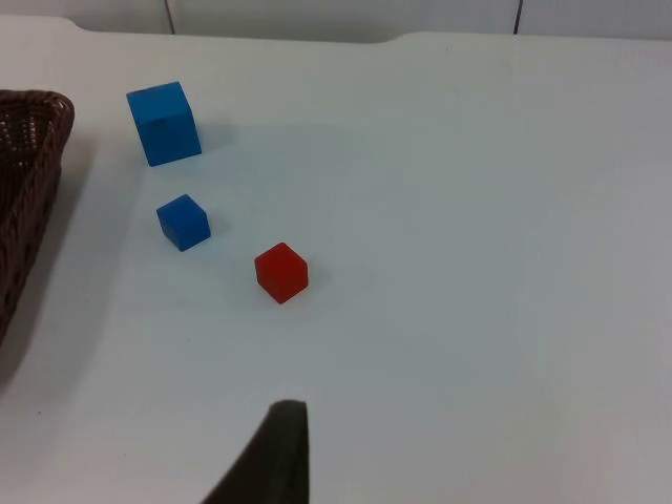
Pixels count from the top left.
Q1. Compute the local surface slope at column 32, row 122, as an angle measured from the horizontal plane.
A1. Approximately 68°.

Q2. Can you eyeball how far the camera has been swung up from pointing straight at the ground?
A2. Approximately 42°.

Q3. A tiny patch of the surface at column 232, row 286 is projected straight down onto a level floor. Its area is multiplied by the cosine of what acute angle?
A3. Approximately 0°.

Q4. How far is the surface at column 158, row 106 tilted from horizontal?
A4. Approximately 0°.

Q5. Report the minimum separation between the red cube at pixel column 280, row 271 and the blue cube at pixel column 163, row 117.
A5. Approximately 16.8 centimeters.

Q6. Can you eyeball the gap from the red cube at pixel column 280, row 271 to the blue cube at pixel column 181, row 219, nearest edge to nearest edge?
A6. Approximately 6.7 centimeters.

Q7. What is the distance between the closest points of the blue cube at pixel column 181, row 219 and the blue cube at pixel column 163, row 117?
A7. Approximately 8.5 centimeters.

